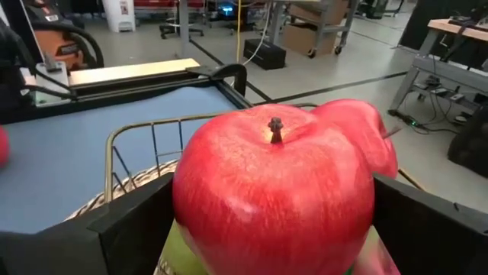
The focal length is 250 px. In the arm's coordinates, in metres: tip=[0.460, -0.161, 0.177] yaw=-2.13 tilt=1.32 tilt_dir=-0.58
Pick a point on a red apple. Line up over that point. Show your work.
Red apple: at (273, 190)
Going straight down, the gripper lands at: (268, 181)
Error right in the picture ≈ -0.004 m
Error up in the picture ≈ -0.031 m
Picture right, in the arm's axes = (cos(yaw), sin(yaw)) = (cos(-2.13), sin(-2.13)) = (-0.531, -0.848)
Picture up, in the arm's axes = (-sin(yaw), cos(yaw)) = (0.848, -0.531)
Move = error right * picture right + error up * picture up = -0.004 * (-0.531, -0.848) + (-0.031) * (0.848, -0.531) = (-0.024, 0.020) m
New position = tip + move = (0.460, -0.161) + (-0.024, 0.020) = (0.436, -0.141) m
Distance to move = sqrt((-0.024)^2 + 0.020^2) = 0.031 m
Already lined up (within 0.02 m)? 0.031 >= 0.02, so no
